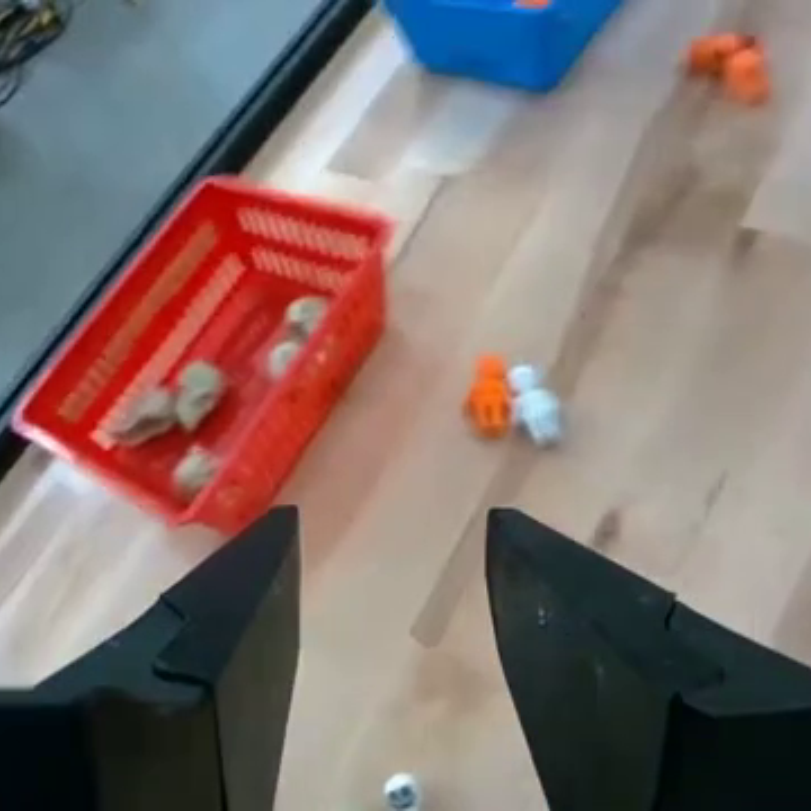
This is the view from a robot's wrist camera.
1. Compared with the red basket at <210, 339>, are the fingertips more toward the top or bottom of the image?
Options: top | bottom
bottom
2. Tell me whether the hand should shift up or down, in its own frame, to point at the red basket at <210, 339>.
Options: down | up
down
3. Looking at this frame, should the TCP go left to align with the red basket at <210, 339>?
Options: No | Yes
Yes
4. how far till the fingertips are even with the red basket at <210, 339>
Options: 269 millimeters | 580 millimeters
269 millimeters
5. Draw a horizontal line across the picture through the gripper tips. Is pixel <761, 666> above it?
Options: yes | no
no
